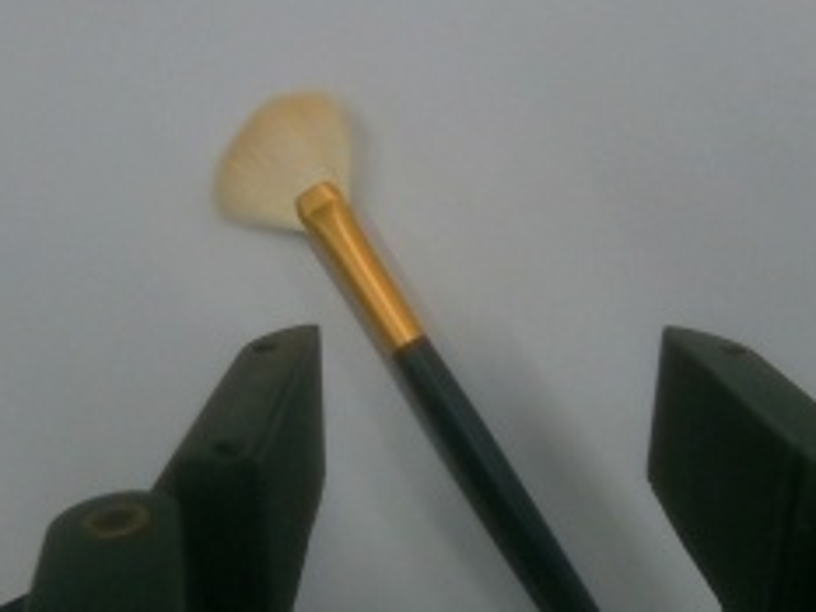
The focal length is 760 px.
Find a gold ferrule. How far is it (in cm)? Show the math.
Pixel: (323, 215)
Edge pixels: (308, 190), (410, 341)
Apparent size = sqrt((410 - 308)^2 + (341 - 190)^2) = 182 px
Physical size: about 3.5 cm
Distance = focal length * physical size / apparent size = 760 * 3.5 / 182 = 14.6 cm
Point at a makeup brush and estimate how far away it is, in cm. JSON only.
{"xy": [281, 166], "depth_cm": 14.7}
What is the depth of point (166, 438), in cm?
13.5
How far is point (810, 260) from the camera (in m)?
0.145
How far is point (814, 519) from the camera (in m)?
0.070
